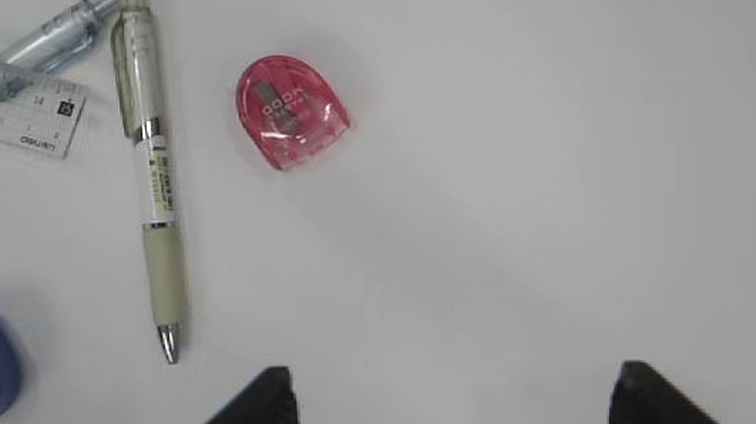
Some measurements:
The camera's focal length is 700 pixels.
Edge to edge, the red pencil sharpener spans 35 millimeters.
